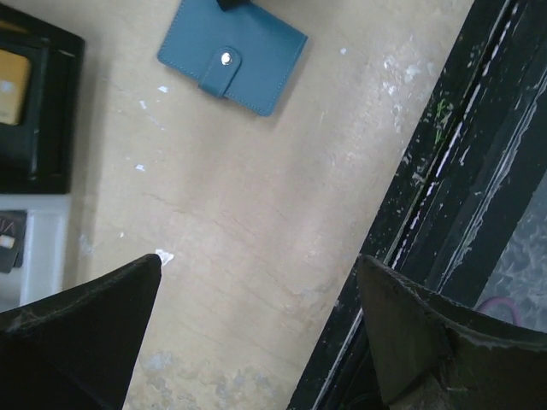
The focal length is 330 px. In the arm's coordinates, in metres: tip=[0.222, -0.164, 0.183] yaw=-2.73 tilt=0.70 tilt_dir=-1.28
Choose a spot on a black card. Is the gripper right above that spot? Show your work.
Black card: at (12, 219)
Where the gripper would land: (249, 209)
Gap right in the picture ≈ -0.202 m
Gap up in the picture ≈ -0.005 m
Picture right, in the arm's axes = (cos(yaw), sin(yaw)) = (cos(-2.73), sin(-2.73)) = (-0.916, -0.400)
Picture up, in the arm's axes = (-sin(yaw), cos(yaw)) = (0.400, -0.916)
Move = gap right * picture right + gap up * picture up = -0.202 * (-0.916, -0.400) + (-0.005) * (0.400, -0.916) = (0.183, 0.085) m
New position = tip + move = (0.222, -0.164) + (0.183, 0.085) = (0.405, -0.079) m
Length of the move = sqrt(0.183^2 + 0.085^2) = 0.202 m
Lined up (within 0.02 m)? 0.202 >= 0.02, so no
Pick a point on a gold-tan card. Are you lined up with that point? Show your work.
Gold-tan card: at (14, 64)
Where the gripper would land: (249, 209)
Gap right in the picture ≈ -0.184 m
Gap up in the picture ≈ 0.120 m
Picture right, in the arm's axes = (cos(yaw), sin(yaw)) = (cos(-2.73), sin(-2.73)) = (-0.916, -0.400)
Picture up, in the arm's axes = (-sin(yaw), cos(yaw)) = (0.400, -0.916)
Move = gap right * picture right + gap up * picture up = -0.184 * (-0.916, -0.400) + 0.120 * (0.400, -0.916) = (0.217, -0.036) m
New position = tip + move = (0.222, -0.164) + (0.217, -0.036) = (0.439, -0.200) m
Length of the move = sqrt(0.217^2 + (-0.036)^2) = 0.220 m
Lined up (within 0.02 m)? 0.220 >= 0.02, so no
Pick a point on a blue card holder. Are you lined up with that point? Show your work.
Blue card holder: at (240, 51)
Where the gripper would land: (249, 209)
Gap right in the picture ≈ -0.007 m
Gap up in the picture ≈ 0.135 m
Picture right, in the arm's axes = (cos(yaw), sin(yaw)) = (cos(-2.73), sin(-2.73)) = (-0.916, -0.400)
Picture up, in the arm's axes = (-sin(yaw), cos(yaw)) = (0.400, -0.916)
Move = gap right * picture right + gap up * picture up = -0.007 * (-0.916, -0.400) + 0.135 * (0.400, -0.916) = (0.060, -0.121) m
New position = tip + move = (0.222, -0.164) + (0.060, -0.121) = (0.282, -0.285) m
Length of the move = sqrt(0.060^2 + (-0.121)^2) = 0.135 m
Lined up (within 0.02 m)? 0.135 >= 0.02, so no
